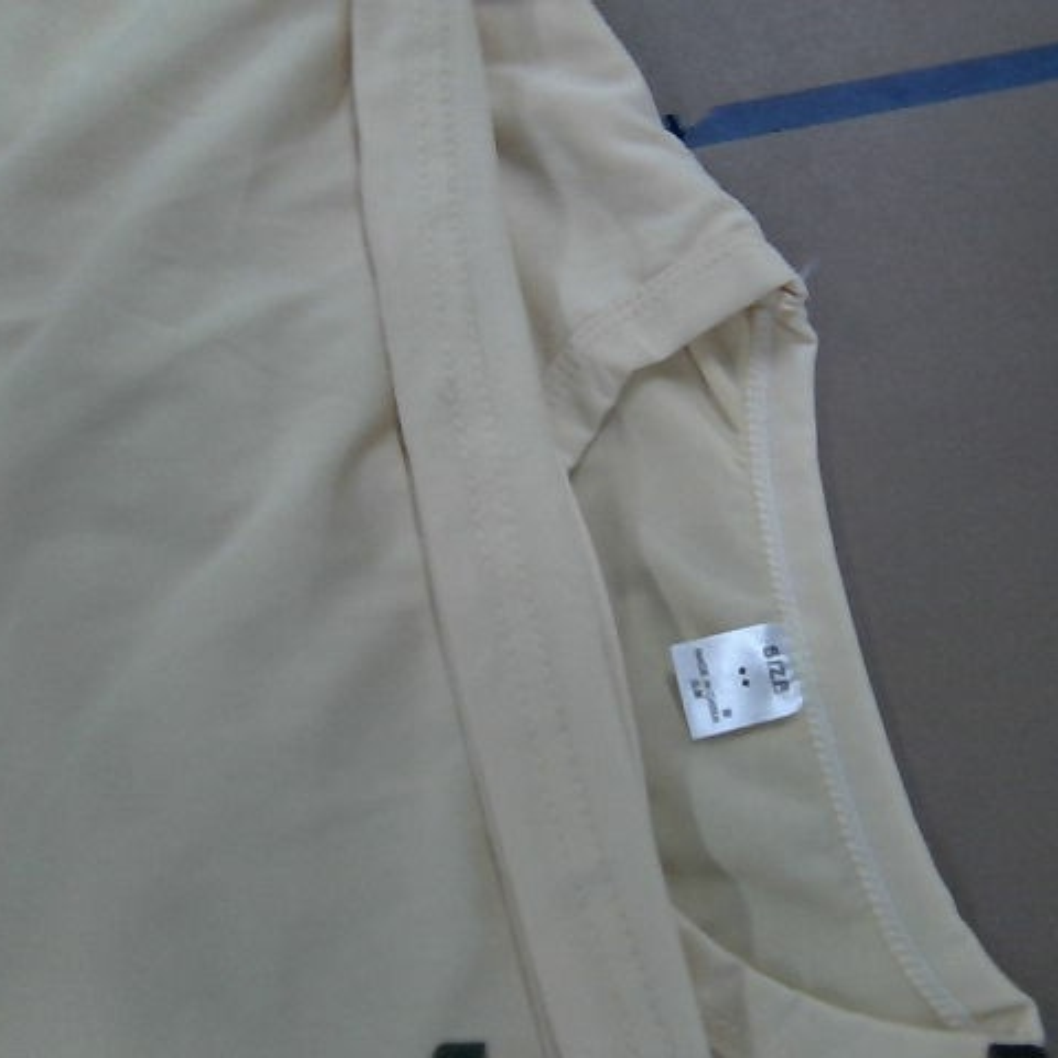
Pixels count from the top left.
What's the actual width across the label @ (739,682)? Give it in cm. about 2.5 centimeters
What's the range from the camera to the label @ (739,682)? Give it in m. about 0.222 meters
